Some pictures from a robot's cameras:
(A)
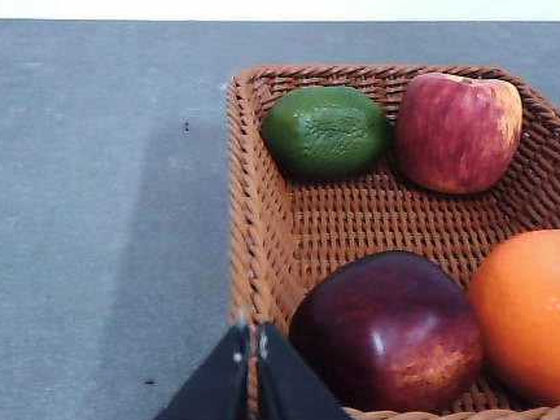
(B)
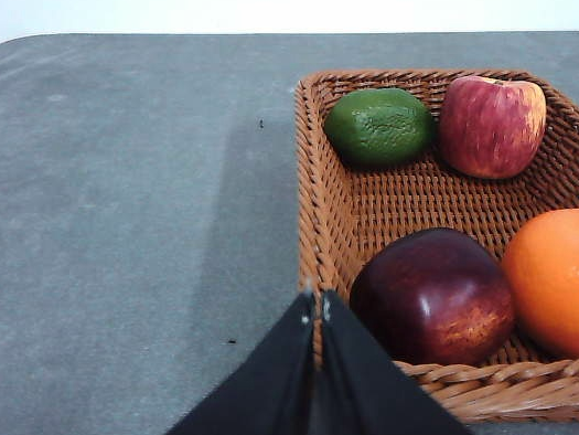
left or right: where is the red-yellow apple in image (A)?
right
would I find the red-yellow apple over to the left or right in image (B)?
right
